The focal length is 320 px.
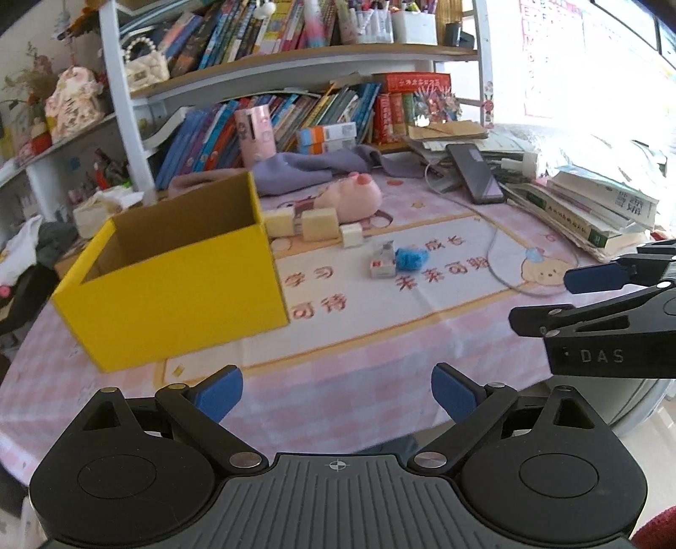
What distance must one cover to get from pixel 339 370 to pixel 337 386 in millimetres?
15

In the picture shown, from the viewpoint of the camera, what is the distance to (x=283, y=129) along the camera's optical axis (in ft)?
2.412

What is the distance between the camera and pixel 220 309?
28.9 cm

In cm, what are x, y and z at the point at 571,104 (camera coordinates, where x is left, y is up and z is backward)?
(-111.3, 89.6, -100.3)

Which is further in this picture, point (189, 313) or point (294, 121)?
point (294, 121)

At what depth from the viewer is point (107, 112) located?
1.777 ft

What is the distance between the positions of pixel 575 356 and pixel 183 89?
0.924m

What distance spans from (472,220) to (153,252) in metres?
0.513

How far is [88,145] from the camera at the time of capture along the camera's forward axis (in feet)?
2.389

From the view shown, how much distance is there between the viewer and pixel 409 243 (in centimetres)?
43.5

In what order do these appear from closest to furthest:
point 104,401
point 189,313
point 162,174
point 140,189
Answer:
point 104,401 < point 189,313 < point 140,189 < point 162,174

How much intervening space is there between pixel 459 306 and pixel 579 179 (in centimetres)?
34.3

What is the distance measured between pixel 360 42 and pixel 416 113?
0.251 m

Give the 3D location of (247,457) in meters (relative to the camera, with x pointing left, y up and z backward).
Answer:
(0.020, -0.036, -0.060)

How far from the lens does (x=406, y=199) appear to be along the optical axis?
56.6 centimetres

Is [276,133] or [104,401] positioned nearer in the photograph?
[104,401]

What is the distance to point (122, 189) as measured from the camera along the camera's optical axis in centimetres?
55.0

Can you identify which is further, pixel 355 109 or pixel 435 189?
pixel 355 109

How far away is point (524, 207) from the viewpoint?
49.8 cm

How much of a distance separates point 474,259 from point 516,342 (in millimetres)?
128

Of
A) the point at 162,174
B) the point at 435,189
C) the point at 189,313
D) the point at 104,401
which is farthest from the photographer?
the point at 162,174

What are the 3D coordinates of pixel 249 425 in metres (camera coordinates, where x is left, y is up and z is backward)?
(0.088, -0.131, -0.280)

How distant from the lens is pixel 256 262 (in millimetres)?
274
